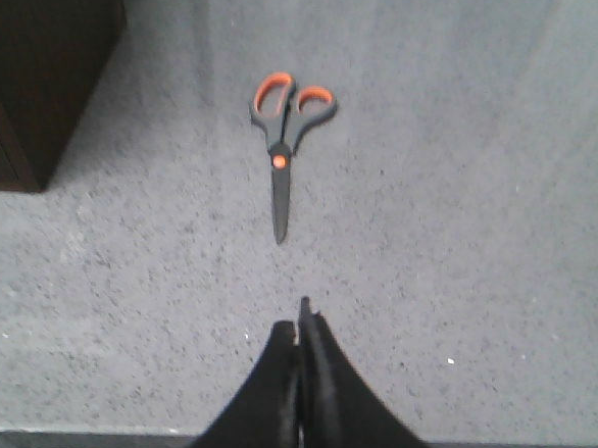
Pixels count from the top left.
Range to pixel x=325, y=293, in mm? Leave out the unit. 346
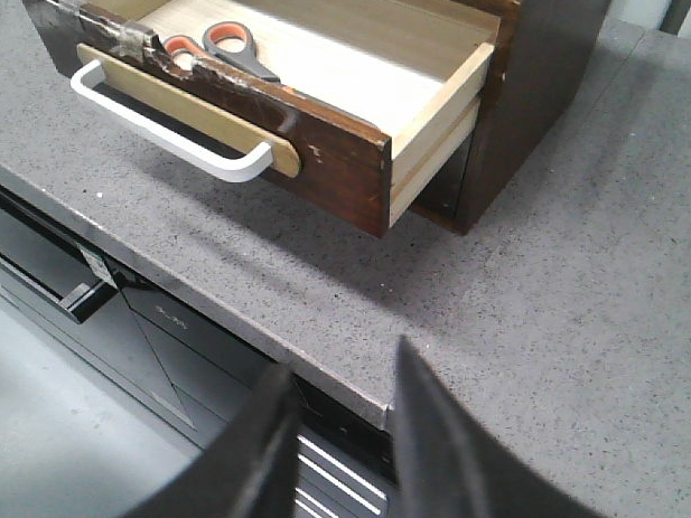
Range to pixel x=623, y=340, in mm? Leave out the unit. 422
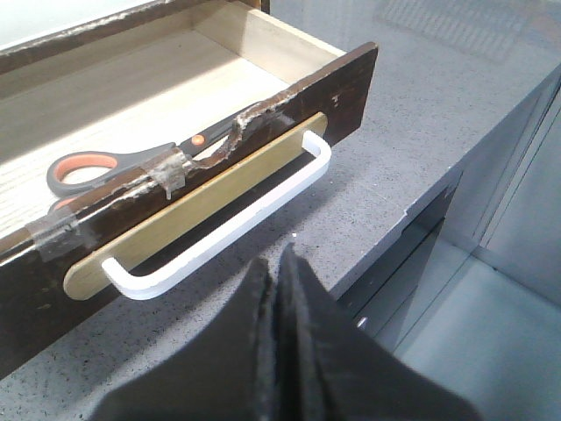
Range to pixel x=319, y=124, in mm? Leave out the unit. 311
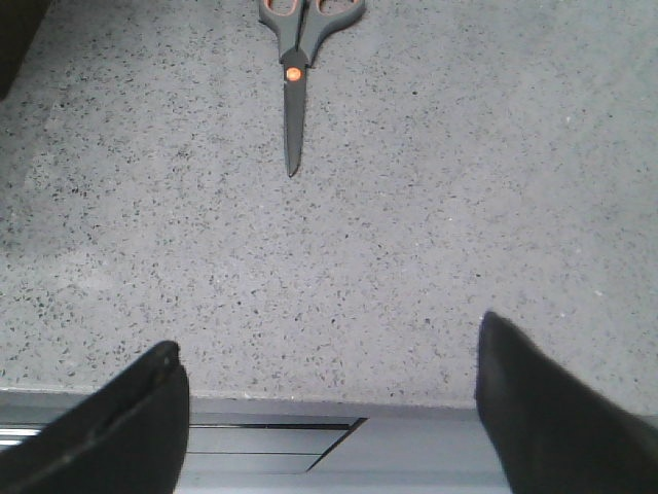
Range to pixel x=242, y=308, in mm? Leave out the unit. 270
